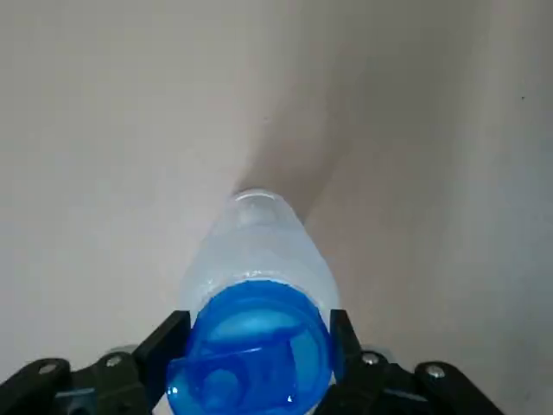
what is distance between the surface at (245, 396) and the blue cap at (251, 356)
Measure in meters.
About 0.015 meters.
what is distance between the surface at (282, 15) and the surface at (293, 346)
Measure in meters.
About 0.350 meters.
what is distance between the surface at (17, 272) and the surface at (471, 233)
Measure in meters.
About 0.553 meters.
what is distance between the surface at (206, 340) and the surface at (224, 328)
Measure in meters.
About 0.008 meters.
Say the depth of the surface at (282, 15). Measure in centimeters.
About 35.9 centimeters.
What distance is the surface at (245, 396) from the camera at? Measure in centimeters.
About 12.6 centimeters.
